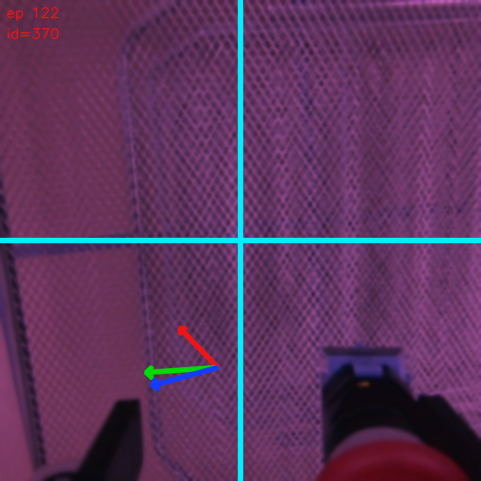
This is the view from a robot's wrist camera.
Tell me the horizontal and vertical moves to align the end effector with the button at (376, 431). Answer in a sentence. Correction is 3.1 cm to the right and 0.1 cm down.
